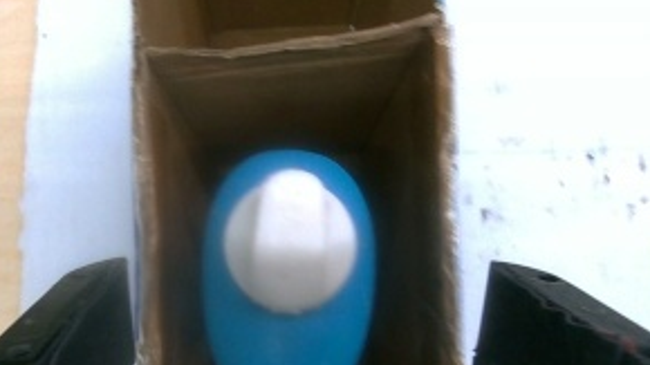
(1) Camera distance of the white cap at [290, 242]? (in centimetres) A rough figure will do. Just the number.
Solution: 11
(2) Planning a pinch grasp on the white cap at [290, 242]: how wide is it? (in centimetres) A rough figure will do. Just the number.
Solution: 3
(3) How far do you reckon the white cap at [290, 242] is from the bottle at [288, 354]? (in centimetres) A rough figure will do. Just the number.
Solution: 4
